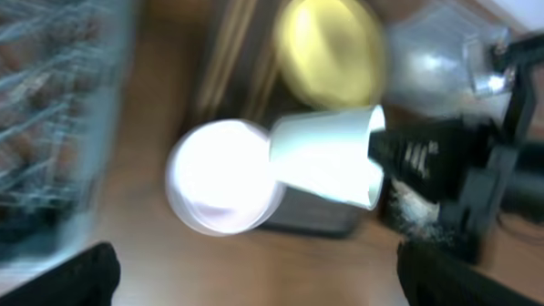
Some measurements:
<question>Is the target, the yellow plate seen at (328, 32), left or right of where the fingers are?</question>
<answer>right</answer>
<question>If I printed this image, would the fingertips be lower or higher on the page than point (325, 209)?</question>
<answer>lower</answer>
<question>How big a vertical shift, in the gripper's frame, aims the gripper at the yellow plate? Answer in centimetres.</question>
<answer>up by 3.8 cm</answer>
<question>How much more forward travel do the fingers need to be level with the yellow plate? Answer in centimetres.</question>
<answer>40.8 cm</answer>
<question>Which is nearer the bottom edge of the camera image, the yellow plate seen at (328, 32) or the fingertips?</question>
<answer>the fingertips</answer>
